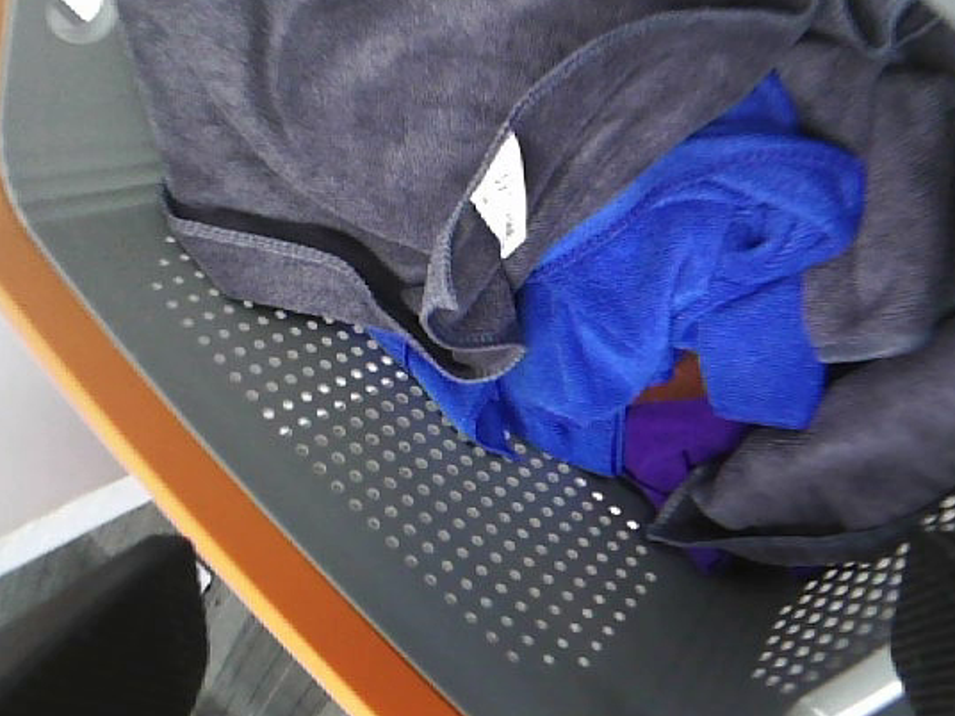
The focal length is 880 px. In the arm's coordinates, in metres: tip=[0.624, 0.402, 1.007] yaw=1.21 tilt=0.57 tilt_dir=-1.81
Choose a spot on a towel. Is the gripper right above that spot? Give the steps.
Towel: at (339, 120)
Going straight down, the gripper lands at: (887, 248)
Gap right in the picture ≈ -0.198 m
Gap up in the picture ≈ 0.023 m
Picture right, in the arm's axes = (cos(yaw), sin(yaw)) = (cos(1.21), sin(1.21)) = (0.353, 0.936)
Picture up, in the arm's axes = (-sin(yaw), cos(yaw)) = (-0.936, 0.353)
Move = gap right * picture right + gap up * picture up = -0.198 * (0.353, 0.936) + 0.023 * (-0.936, 0.353) = (-0.091, -0.177) m
Goal = tip + move = (0.624, 0.402) + (-0.091, -0.177) = (0.533, 0.225) m
Length of the move = sqrt((-0.091)^2 + (-0.177)^2) = 0.199 m
Lined up (within 0.02 m)? 0.199 >= 0.02, so no
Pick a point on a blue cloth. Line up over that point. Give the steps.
Blue cloth: at (697, 282)
Going straight down, the gripper lands at: (887, 248)
Gap right in the picture ≈ -0.063 m
Gap up in the picture ≈ -0.025 m
Picture right, in the arm's axes = (cos(yaw), sin(yaw)) = (cos(1.21), sin(1.21)) = (0.353, 0.936)
Picture up, in the arm's axes = (-sin(yaw), cos(yaw)) = (-0.936, 0.353)
Move = gap right * picture right + gap up * picture up = -0.063 * (0.353, 0.936) + (-0.025) * (-0.936, 0.353) = (0.001, -0.068) m
Goal = tip + move = (0.624, 0.402) + (0.001, -0.068) = (0.625, 0.334) m
Length of the move = sqrt(0.001^2 + (-0.068)^2) = 0.068 m
Lined up before the move (within 0.02 m)? 0.068 >= 0.02, so no
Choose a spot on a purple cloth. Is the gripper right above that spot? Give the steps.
Purple cloth: at (679, 447)
Going straight down, the gripper lands at: (887, 248)
Gap right in the picture ≈ -0.076 m
Gap up in the picture ≈ -0.113 m
Picture right, in the arm's axes = (cos(yaw), sin(yaw)) = (cos(1.21), sin(1.21)) = (0.353, 0.936)
Picture up, in the arm's axes = (-sin(yaw), cos(yaw)) = (-0.936, 0.353)
Move = gap right * picture right + gap up * picture up = -0.076 * (0.353, 0.936) + (-0.113) * (-0.936, 0.353) = (0.079, -0.111) m
Goal = tip + move = (0.624, 0.402) + (0.079, -0.111) = (0.703, 0.291) m
Length of the move = sqrt(0.079^2 + (-0.111)^2) = 0.136 m
Lined up (within 0.02 m)? 0.136 >= 0.02, so no
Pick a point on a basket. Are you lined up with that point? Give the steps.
Basket: at (394, 492)
Going straight down, the gripper lands at: (887, 248)
Gap right in the picture ≈ -0.159 m
Gap up in the picture ≈ -0.117 m
Picture right, in the arm's axes = (cos(yaw), sin(yaw)) = (cos(1.21), sin(1.21)) = (0.353, 0.936)
Picture up, in the arm's axes = (-sin(yaw), cos(yaw)) = (-0.936, 0.353)
Move = gap right * picture right + gap up * picture up = -0.159 * (0.353, 0.936) + (-0.117) * (-0.936, 0.353) = (0.053, -0.190) m
Goal = tip + move = (0.624, 0.402) + (0.053, -0.190) = (0.677, 0.212) m
Length of the move = sqrt(0.053^2 + (-0.190)^2) = 0.197 m
Lined up (within 0.02 m)? 0.197 >= 0.02, so no
